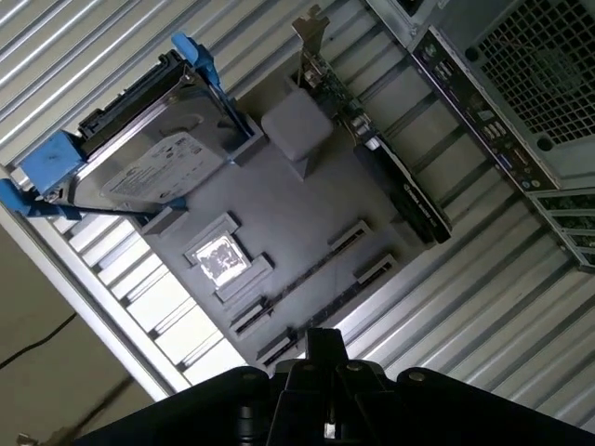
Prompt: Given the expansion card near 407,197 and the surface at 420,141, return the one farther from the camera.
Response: the surface at 420,141

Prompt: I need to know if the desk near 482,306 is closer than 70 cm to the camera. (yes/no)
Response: yes

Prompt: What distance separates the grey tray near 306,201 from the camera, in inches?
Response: 12.6 in

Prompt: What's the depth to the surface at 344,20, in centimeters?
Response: 32.3 cm

